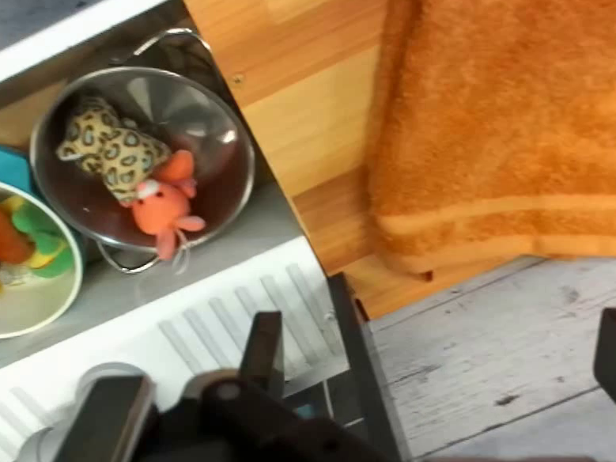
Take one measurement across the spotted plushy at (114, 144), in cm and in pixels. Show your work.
Actual size ≈ 4.5 cm
Edges: (92, 175), (133, 120)
Size in pixels = √((133 − 92)² + (175 − 120)²) = 69 px
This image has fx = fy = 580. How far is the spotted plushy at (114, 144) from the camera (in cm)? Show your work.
Distance from the camera = focal length × actual size / size in pixels = 580 × 4.5 / 69 = 37.8 cm
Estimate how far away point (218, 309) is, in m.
0.380
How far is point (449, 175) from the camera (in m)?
0.320
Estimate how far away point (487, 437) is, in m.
0.306
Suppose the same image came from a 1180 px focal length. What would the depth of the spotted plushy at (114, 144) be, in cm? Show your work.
Distance from the camera = focal length × actual size / size in pixels = 1180 × 4.5 / 69 = 77.0 cm
